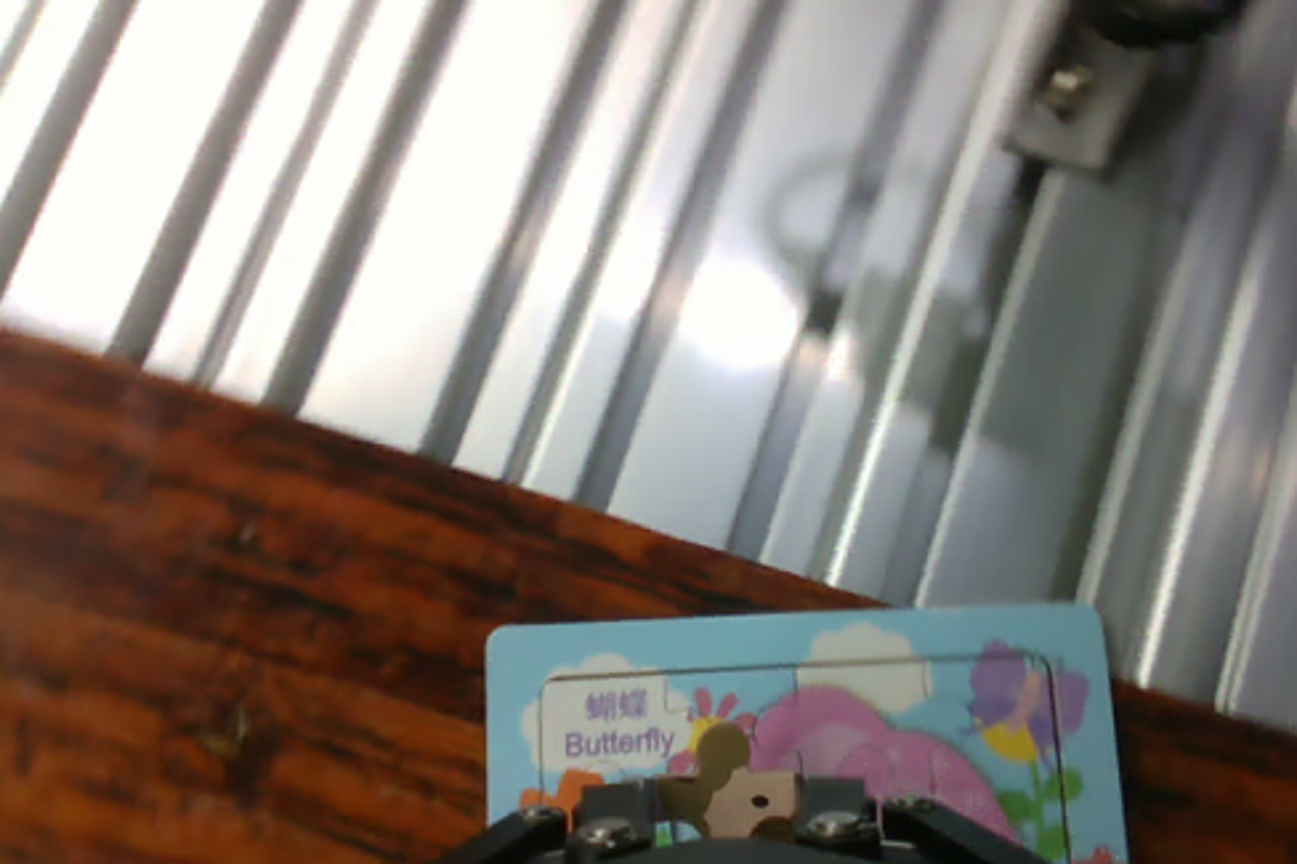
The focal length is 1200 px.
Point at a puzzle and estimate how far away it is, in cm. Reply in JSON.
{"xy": [928, 703], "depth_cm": 28.6}
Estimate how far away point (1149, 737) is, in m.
0.292
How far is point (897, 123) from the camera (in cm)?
31.7
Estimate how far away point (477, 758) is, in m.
0.284
